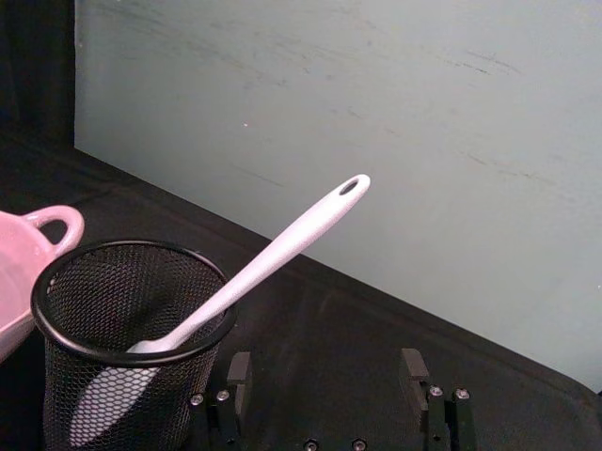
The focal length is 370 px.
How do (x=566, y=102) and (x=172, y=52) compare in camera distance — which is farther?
(x=172, y=52)

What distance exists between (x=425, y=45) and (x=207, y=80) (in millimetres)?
411

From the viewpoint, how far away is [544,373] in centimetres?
38.8

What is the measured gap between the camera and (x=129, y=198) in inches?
16.92

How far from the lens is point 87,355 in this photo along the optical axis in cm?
13.6

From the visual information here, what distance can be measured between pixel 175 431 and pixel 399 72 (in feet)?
2.012

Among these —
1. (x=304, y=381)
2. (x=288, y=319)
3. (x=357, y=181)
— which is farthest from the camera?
(x=288, y=319)

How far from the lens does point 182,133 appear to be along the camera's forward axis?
0.793 meters

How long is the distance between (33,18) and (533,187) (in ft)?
3.227

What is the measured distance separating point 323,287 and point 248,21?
0.530 meters

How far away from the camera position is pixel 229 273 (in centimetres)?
37.0

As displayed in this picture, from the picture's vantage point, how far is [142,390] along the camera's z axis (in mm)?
152

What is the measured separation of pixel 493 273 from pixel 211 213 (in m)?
0.543

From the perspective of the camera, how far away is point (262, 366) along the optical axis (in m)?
0.288

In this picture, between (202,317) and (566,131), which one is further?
(566,131)

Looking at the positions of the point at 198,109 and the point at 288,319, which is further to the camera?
the point at 198,109

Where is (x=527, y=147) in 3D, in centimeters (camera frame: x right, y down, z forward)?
(37.4, -13.0, 60.6)

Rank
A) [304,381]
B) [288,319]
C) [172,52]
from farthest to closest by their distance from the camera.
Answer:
1. [172,52]
2. [288,319]
3. [304,381]

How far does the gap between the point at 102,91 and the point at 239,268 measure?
675mm

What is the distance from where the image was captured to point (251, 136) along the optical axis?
747 mm

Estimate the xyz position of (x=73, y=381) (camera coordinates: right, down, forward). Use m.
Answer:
(-0.092, 0.063, 0.148)

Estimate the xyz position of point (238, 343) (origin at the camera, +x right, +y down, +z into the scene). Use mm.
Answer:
(-50, 95, 300)

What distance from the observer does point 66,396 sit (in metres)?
0.155
